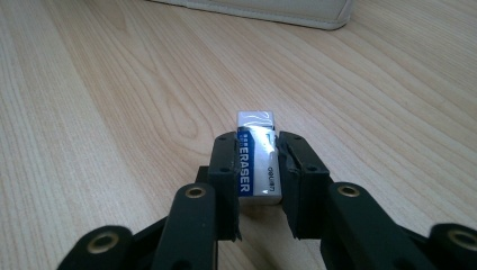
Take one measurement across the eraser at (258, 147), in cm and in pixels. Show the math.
Physical size ≈ 3.5 cm
Edge pixels: (257, 112), (260, 204)
Apparent size = √((260 − 257)² + (204 − 112)²) = 92 px
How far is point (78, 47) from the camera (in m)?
0.160
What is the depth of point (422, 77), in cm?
14.8
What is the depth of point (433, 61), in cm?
15.5
